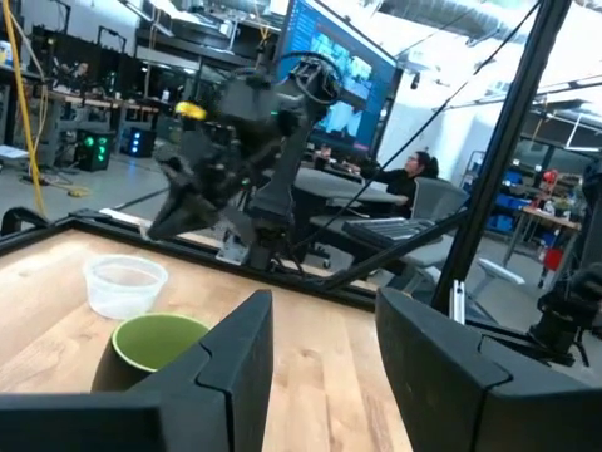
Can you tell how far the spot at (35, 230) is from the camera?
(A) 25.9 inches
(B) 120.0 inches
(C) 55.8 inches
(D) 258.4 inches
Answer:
(A)
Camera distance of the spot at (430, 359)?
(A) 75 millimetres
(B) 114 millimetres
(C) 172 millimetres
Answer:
(A)
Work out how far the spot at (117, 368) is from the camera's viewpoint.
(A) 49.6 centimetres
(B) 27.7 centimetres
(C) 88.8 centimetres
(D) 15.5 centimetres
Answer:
(B)
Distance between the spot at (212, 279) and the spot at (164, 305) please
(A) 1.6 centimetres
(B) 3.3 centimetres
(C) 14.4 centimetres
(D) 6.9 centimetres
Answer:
(C)
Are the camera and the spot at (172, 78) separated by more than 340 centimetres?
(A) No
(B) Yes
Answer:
(B)
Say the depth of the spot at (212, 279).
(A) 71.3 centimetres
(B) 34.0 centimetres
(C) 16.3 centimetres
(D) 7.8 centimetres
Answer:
(A)
